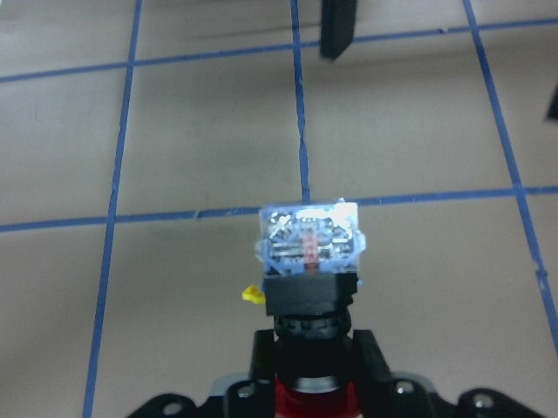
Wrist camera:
> What's the depth of the button located at (309, 239) in this frame?
(A) 79 millimeters (B) 244 millimeters (C) 139 millimeters (D) 427 millimeters
(C) 139 millimeters
> please estimate depth for the spot at pixel (459, 127)
(A) 3712 millimeters (B) 962 millimeters (C) 490 millimeters (D) 1889 millimeters
(C) 490 millimeters
> How much further from the lens than the spot at pixel (352, 227) is the spot at pixel (419, 105)?
(A) 369 millimeters (B) 564 millimeters
(A) 369 millimeters
> How far back from the lens is the spot at pixel (479, 123)?
(A) 143 millimeters (B) 489 millimeters (C) 265 millimeters
(B) 489 millimeters
> In this image, which is closer: the spot at pixel (136, 340) or the spot at pixel (538, 35)?
(A) the spot at pixel (538, 35) (B) the spot at pixel (136, 340)
(B) the spot at pixel (136, 340)
> From the camera, how far is the spot at pixel (545, 396)?
(A) 378 millimeters (B) 177 millimeters (C) 259 millimeters
(A) 378 millimeters
